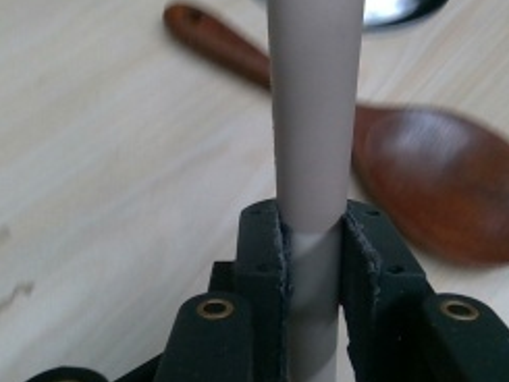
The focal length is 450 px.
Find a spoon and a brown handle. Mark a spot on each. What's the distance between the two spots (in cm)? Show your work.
Spoon: at (456, 183), depth ≈ 20.9 cm
Brown handle: at (198, 28), depth ≈ 22.9 cm
Gap across the image ≈ 14.7 cm
Depth gap = 22.9 - 20.9 = 2.0 cm
Straight-line distance = √(gap across the image² + depth gap²) = √(14.7² + 2.0²) = 14.8 cm
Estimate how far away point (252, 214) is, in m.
0.09
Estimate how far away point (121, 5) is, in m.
0.25
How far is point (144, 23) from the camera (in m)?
0.24
